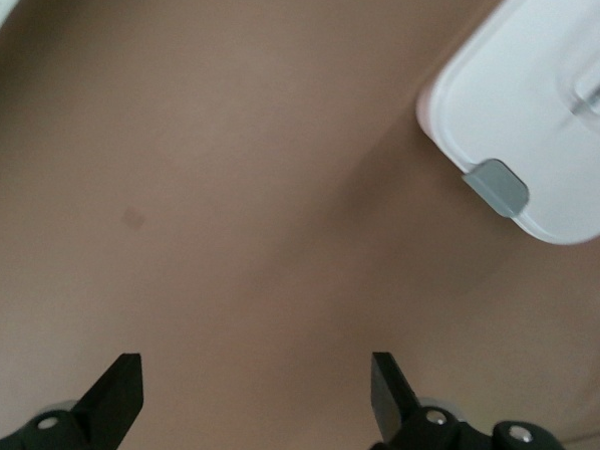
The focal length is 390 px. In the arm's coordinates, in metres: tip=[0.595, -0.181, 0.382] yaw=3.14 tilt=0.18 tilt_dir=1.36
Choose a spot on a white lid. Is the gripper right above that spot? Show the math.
White lid: pixel (512, 100)
Spot straight below the gripper: (284, 187)
Gap right in the picture: about 0.223 m
Gap up in the picture: about 0.106 m
Picture right, in the arm's axes = (cos(yaw), sin(yaw)) = (cos(3.14), sin(3.14)) = (-1.000, 0.002)
Picture up, in the arm's axes = (-sin(yaw), cos(yaw)) = (-0.002, -1.000)
Move = gap right * picture right + gap up * picture up = 0.223 * (-1.000, 0.002) + 0.106 * (-0.002, -1.000) = (-0.223, -0.106) m
Goal = tip + move = (0.595, -0.181) + (-0.223, -0.106) = (0.372, -0.287) m
Distance to move = sqrt((-0.223)^2 + (-0.106)^2) = 0.247 m
Lined up (within 0.02 m)? 0.247 >= 0.02, so no
